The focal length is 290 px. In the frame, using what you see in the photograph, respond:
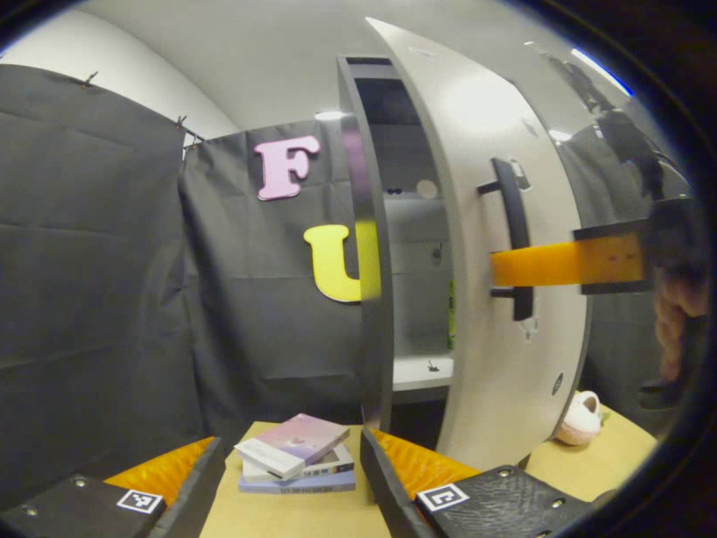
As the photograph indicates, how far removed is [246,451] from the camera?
488mm

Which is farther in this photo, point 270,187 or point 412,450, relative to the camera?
point 270,187

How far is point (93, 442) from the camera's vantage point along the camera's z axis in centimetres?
35.1

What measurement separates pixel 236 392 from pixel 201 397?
0.153 meters

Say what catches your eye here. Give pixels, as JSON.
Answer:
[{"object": "green bottle", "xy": [452, 315]}]

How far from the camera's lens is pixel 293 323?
3.068 feet

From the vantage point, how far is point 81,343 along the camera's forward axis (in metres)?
0.432

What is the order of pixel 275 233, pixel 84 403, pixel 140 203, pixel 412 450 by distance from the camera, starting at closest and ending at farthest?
pixel 412 450 < pixel 84 403 < pixel 140 203 < pixel 275 233

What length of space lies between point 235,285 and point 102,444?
779mm

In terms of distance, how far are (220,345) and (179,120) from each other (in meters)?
1.193

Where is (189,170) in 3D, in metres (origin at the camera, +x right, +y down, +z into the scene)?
(-0.684, -0.506, 0.974)

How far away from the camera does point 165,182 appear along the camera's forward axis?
2.804 feet

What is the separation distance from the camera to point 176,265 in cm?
85.2

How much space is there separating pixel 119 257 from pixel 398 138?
90.8 cm

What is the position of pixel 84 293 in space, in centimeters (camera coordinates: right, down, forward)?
(-70.6, 5.7, 47.3)

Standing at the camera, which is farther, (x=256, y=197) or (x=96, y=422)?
(x=256, y=197)

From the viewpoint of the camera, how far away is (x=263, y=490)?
0.429 m

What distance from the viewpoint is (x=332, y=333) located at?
94.4 cm
